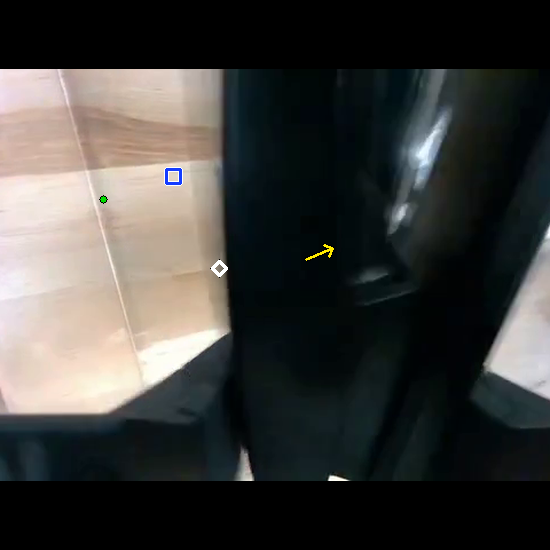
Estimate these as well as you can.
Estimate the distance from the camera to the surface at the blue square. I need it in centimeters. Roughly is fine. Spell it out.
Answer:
fifteen centimetres
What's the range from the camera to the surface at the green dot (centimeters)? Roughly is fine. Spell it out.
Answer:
fourteen centimetres
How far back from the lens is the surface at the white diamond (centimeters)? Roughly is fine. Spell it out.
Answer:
sixteen centimetres
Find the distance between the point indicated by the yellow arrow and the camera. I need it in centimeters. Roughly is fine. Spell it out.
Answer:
six centimetres
